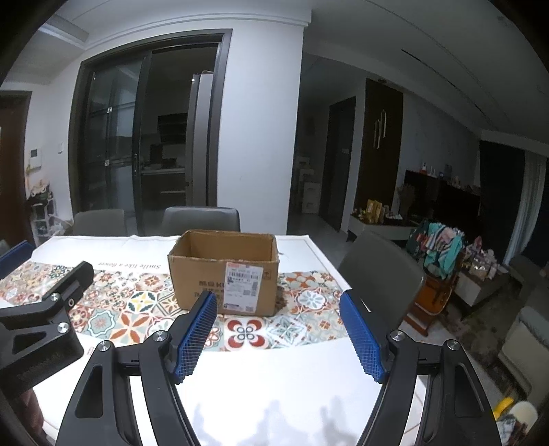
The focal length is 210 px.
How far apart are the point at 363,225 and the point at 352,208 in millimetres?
437

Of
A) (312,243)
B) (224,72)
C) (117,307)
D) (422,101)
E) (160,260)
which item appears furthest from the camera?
(422,101)

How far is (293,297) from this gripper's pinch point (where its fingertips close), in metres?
0.43

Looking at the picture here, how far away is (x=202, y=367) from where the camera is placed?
0.32 meters

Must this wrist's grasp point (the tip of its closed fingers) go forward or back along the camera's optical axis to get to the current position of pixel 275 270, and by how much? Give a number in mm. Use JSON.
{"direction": "forward", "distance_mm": 286}

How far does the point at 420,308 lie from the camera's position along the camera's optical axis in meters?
1.25

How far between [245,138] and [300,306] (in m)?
1.35

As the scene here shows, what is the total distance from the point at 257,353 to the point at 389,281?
0.41 metres

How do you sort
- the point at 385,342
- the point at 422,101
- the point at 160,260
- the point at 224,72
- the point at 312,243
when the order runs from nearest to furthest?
the point at 385,342 < the point at 160,260 < the point at 312,243 < the point at 224,72 < the point at 422,101

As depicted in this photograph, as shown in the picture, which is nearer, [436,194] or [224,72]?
[224,72]

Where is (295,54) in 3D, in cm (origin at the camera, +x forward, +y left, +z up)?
(123.3, -14.8, 146.9)

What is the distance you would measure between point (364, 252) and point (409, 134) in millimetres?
2799

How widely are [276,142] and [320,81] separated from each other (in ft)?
7.49

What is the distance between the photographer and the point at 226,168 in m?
1.53

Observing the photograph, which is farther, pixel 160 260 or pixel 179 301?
pixel 160 260

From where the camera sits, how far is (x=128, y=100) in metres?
1.20

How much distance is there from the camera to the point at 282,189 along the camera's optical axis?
5.492 ft

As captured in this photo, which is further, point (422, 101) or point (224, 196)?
point (422, 101)

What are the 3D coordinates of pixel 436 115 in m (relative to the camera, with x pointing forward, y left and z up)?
(2.296, -2.608, 1.990)

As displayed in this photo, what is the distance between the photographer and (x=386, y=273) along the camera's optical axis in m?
0.56

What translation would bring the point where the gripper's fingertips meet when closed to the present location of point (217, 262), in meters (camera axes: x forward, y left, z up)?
(0.270, 0.118, -0.014)

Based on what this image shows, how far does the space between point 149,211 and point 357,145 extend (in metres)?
3.52

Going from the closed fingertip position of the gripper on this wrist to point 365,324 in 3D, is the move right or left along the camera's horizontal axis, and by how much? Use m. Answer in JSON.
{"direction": "right", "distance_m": 0.037}

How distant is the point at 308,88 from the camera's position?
307.0cm

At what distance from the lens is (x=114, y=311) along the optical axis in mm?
390

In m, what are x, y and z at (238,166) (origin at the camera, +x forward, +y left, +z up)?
(1.540, 0.297, 0.536)

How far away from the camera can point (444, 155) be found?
2574 mm
